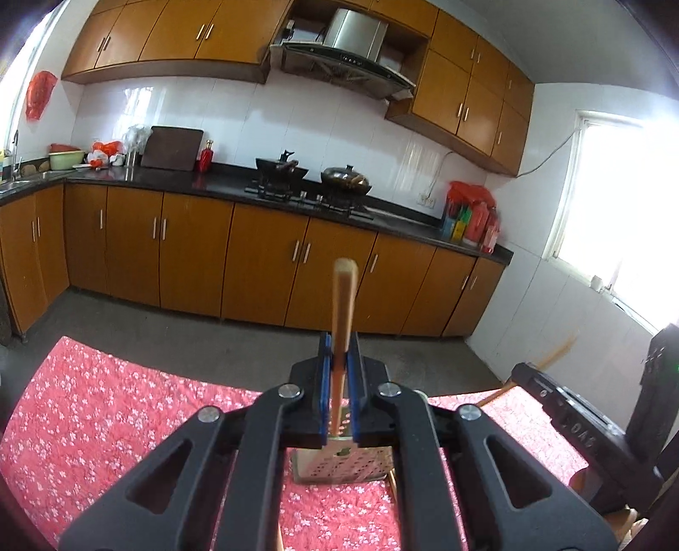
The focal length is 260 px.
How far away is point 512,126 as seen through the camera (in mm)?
1470

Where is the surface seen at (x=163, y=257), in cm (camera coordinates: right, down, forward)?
(-91.3, -10.3, 113.8)

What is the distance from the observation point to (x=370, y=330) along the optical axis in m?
1.69

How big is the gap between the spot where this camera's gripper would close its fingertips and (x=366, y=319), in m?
1.53

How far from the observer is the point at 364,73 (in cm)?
113.6

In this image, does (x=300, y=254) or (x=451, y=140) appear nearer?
(x=300, y=254)

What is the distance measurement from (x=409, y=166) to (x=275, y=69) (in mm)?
1227

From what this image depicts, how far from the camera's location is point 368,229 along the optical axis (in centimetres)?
136.6

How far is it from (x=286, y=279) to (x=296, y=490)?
1.19 m

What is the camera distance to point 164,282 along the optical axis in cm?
119.8

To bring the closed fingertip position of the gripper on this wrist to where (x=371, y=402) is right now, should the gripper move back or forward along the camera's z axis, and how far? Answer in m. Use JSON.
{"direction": "back", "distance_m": 0.059}

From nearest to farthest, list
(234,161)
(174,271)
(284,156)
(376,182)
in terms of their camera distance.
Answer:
1. (174,271)
2. (284,156)
3. (234,161)
4. (376,182)

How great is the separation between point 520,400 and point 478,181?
2089 mm

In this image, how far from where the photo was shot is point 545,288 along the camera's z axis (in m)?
1.39

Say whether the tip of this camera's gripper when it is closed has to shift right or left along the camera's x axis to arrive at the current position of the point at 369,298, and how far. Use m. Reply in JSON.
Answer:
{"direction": "right", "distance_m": 0.188}

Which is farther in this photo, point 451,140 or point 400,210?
point 400,210

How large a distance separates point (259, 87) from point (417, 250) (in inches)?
59.18

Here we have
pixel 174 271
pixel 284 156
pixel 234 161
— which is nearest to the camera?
pixel 174 271

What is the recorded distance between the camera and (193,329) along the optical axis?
4.223 feet

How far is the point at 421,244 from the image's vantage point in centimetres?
148.3

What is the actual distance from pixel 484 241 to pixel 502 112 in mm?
1062

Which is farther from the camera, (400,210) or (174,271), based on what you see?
(400,210)

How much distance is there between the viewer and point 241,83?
1302mm

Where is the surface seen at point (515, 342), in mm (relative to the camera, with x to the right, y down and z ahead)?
(1311, 490, 1571)

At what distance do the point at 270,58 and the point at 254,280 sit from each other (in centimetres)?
134.4

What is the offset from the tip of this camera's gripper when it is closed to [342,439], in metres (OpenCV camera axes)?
(0.004, 0.107, 0.065)

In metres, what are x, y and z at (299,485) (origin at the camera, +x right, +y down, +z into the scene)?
(-0.049, 0.262, 0.247)
